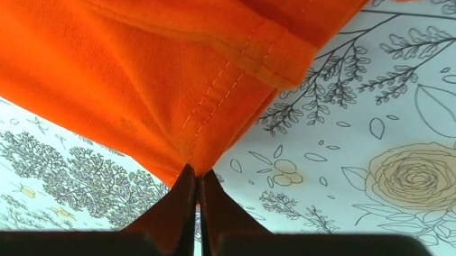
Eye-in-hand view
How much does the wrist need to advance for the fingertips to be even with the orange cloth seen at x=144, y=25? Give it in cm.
2.1 cm
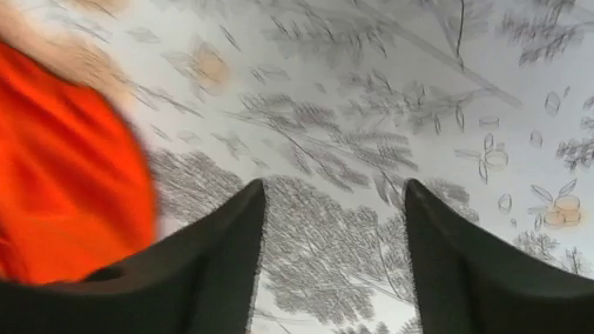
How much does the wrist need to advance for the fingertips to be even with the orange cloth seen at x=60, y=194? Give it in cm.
1.7 cm
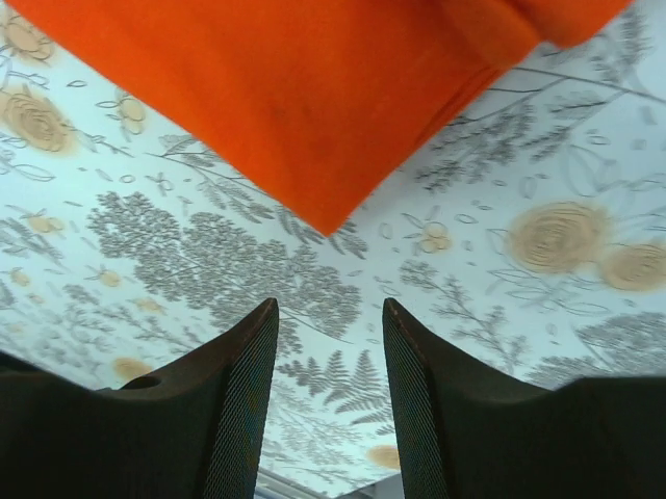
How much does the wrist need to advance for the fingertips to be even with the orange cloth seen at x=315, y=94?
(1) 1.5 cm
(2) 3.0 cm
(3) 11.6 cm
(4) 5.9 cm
4
